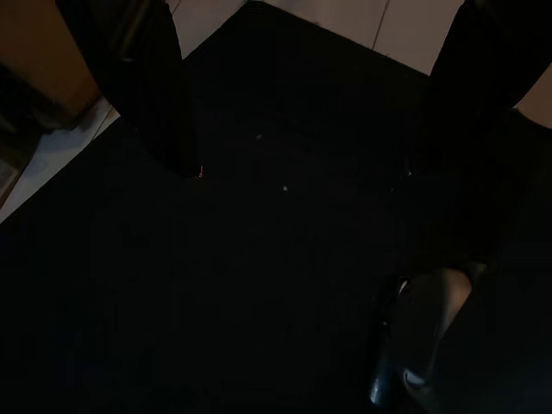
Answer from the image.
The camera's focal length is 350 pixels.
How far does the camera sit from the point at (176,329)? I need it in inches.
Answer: 18.9 inches.
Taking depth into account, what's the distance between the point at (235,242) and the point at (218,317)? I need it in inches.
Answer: 4.3 inches.
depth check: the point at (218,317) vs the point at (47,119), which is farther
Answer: The point at (47,119).
